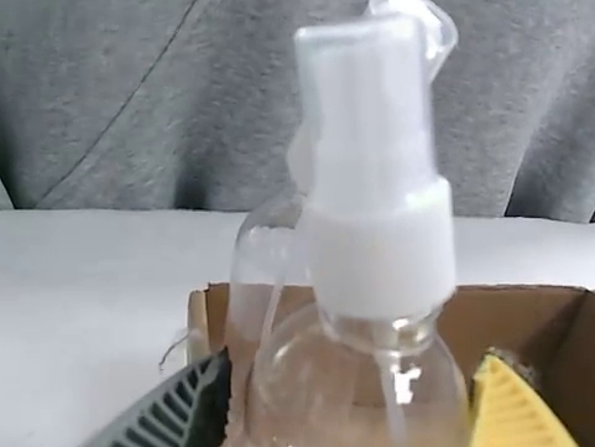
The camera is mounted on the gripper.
What distance separates point (59, 421) from point (560, 48)?
(1) 37.1 cm
(2) 20.1 cm
(3) 10.9 cm
-> 1
how far point (259, 32) from point (121, 440)
(1) 28.8 cm
(2) 62.8 cm
-> 1
Tell me how far into the scene point (59, 421) sits, measured from the camera.
(1) 5.8 cm
(2) 23.1 cm
(3) 2.9 cm
(4) 11.6 cm
-> 2
